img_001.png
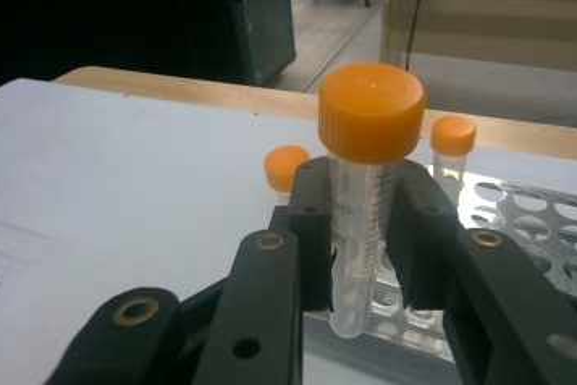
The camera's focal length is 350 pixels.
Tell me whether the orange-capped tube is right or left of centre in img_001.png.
right
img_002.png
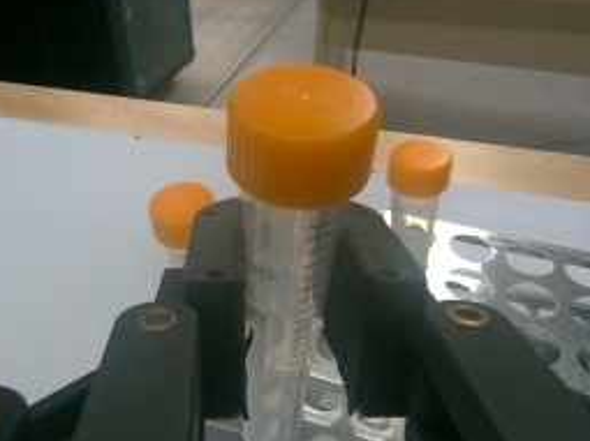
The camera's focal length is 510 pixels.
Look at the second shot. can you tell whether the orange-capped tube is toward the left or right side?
right
